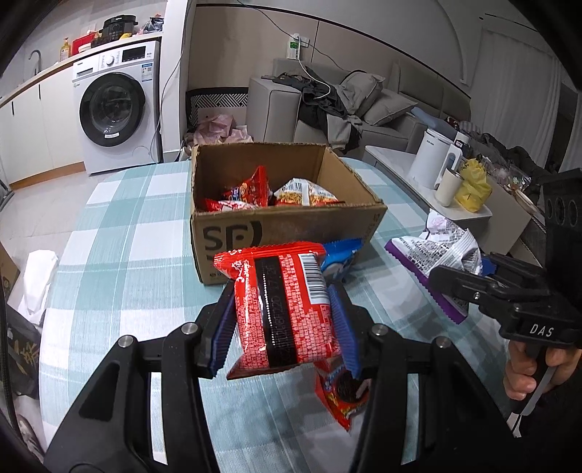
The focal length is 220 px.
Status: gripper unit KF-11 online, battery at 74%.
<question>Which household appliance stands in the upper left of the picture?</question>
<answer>It is a washing machine.</answer>
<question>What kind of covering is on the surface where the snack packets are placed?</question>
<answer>The surface has a pale checked covering, like a tablecloth.</answer>
<question>Is the white kettle seen at (433, 160) in front of the washing machine seen at (116, 106), as seen from the camera? (yes/no)</question>
<answer>yes</answer>
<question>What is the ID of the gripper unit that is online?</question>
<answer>KF-11</answer>
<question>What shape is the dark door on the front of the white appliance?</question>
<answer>The door is round.</answer>
<question>What's the range from the camera to the red cookie packet seen at (342, 397)?</question>
<answer>It's roughly 0.180 m from the lens.</answer>
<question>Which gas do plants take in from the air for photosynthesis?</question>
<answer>Plants take in carbon dioxide for photosynthesis.</answer>
